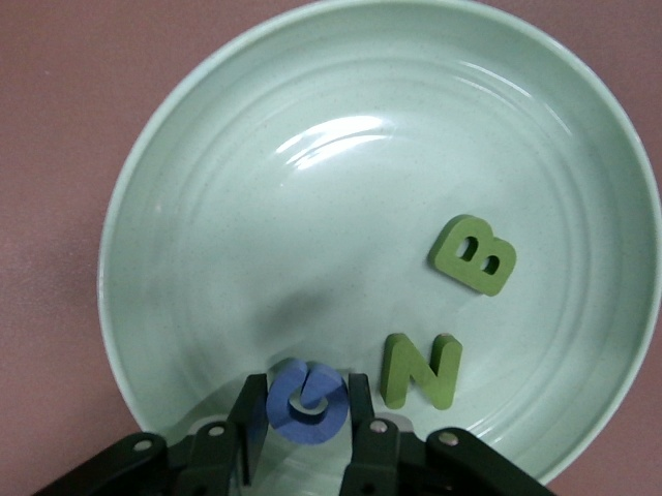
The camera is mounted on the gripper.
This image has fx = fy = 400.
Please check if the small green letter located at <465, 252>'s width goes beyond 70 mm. no
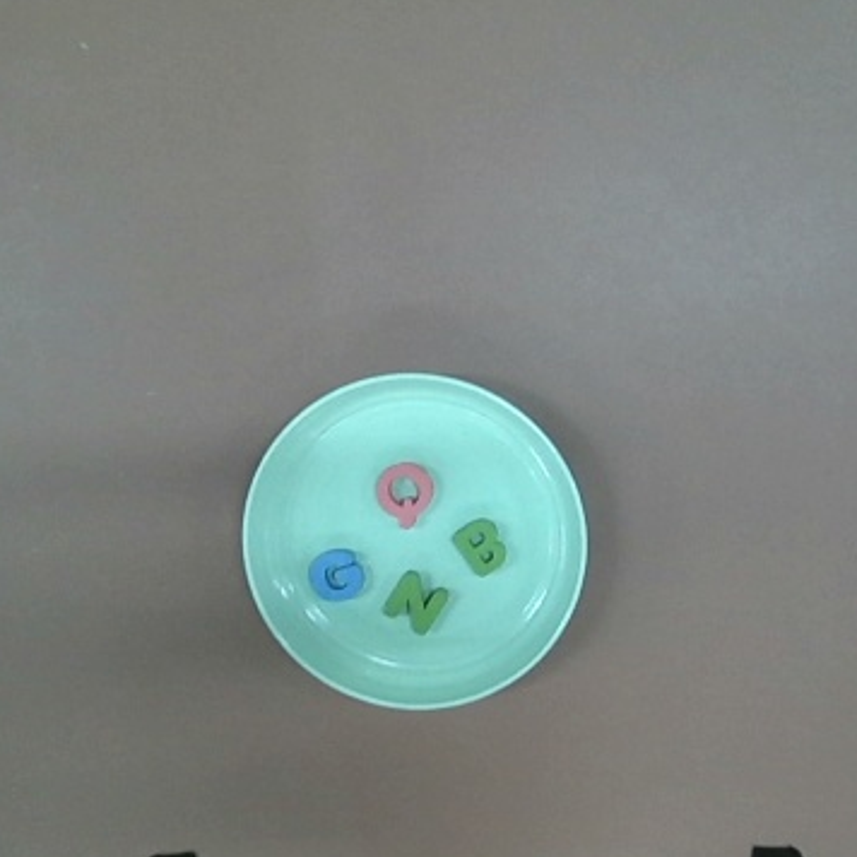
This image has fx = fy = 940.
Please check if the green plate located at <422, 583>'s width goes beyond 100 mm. yes
